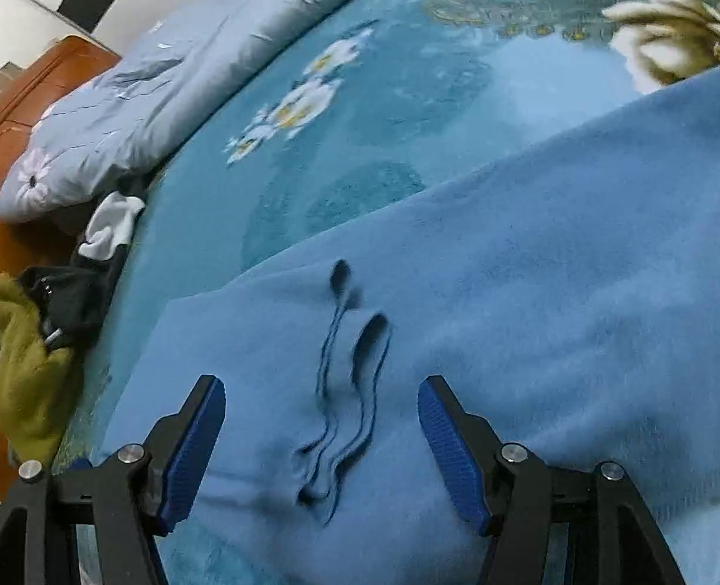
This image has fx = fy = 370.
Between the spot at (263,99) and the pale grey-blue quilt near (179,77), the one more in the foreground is the spot at (263,99).
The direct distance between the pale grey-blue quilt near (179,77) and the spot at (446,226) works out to 71.0 cm.
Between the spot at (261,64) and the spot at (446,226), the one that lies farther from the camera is the spot at (261,64).
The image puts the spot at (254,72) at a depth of 47.7 cm.
